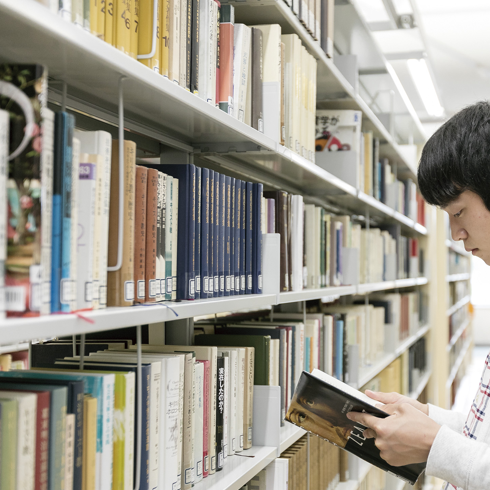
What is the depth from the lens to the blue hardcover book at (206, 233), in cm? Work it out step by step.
Edge pixels: (205, 168), (205, 298)
Actual size across the line of sight ≈ 26.0 cm
Size in pixels = 298 - 168 = 130 px
Focal length ≈ 590 px
Depth = focal length * actual size / size in pixels = 590 * 26.0 / 130 = 118.0 cm
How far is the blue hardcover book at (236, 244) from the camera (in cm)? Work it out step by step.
Edge pixels: (235, 179), (235, 294)
Actual size across the line of sight ≈ 25.9 cm
Size in pixels = 294 - 179 = 115 px
Depth = focal length * actual size / size in pixels = 590 * 25.9 / 115 = 132.9 cm
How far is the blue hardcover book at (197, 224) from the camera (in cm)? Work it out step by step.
Edge pixels: (197, 166), (197, 298)
Actual size across the line of sight ≈ 25.8 cm
Size in pixels = 298 - 166 = 132 px
Depth = focal length * actual size / size in pixels = 590 * 25.8 / 132 = 115.3 cm
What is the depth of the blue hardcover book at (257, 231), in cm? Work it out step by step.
Edge pixels: (257, 182), (256, 293)
Actual size across the line of sight ≈ 26.8 cm
Size in pixels = sqrt((257 - 256)^2 + (293 - 182)^2) = 111 px
Depth = focal length * actual size / size in pixels = 590 * 26.8 / 111 = 142.5 cm
